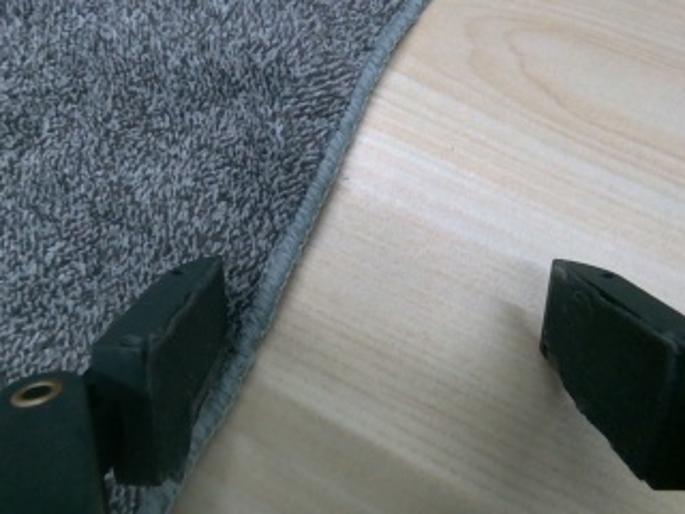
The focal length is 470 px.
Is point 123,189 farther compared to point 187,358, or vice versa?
point 123,189

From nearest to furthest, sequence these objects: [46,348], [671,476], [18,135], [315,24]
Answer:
[671,476] → [46,348] → [18,135] → [315,24]

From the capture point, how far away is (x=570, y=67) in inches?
5.34

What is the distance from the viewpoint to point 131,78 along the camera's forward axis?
134 millimetres

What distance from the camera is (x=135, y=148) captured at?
11.1cm

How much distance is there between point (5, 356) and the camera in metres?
0.091

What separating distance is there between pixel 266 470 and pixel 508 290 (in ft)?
0.222

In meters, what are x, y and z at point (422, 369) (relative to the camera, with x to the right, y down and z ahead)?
(0.018, 0.025, 0.103)

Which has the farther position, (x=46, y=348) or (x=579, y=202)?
(x=579, y=202)

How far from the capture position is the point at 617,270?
11.2 cm

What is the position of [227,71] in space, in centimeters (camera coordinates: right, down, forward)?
(-3.3, -5.3, 13.3)

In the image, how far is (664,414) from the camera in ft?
0.202

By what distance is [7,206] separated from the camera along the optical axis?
0.103 metres

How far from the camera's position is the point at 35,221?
10.2 cm

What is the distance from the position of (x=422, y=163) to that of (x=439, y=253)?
0.085 feet

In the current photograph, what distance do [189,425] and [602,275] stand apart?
7.4 cm

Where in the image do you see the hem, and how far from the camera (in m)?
[320,193], 0.119 m

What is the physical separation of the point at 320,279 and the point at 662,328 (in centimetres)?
6.9
